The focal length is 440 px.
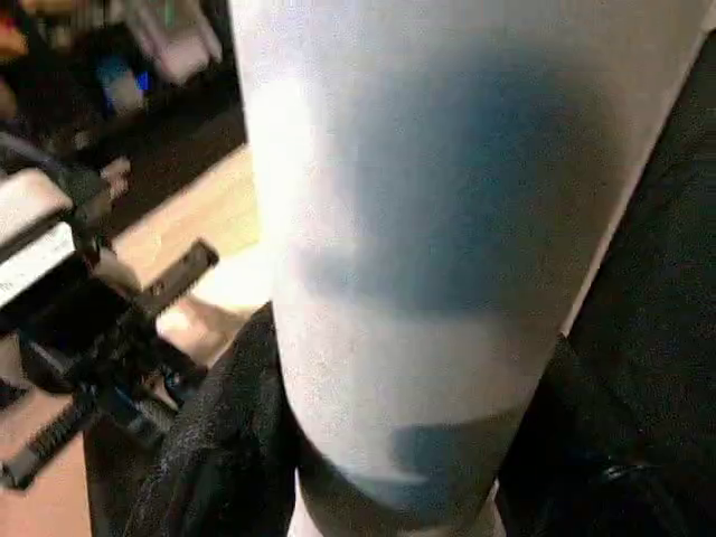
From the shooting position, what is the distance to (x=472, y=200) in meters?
0.044

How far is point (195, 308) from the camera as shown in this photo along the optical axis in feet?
1.100

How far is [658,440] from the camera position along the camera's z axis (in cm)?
17.7

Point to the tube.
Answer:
(414, 225)

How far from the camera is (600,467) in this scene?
62mm
